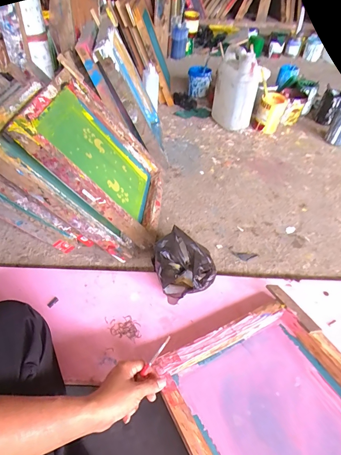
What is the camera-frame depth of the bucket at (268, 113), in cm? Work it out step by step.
Edges: (280, 93), (262, 133)
Physical size parallel to the image plane ≈ 18.6 cm
Size in the image = √((280 - 262)² + (133 - 93)²) = 44 px
Focal length ≈ 300 px
Distance = focal length · physical size / size in the image = 300 · 18.6 / 44 = 126.8 cm
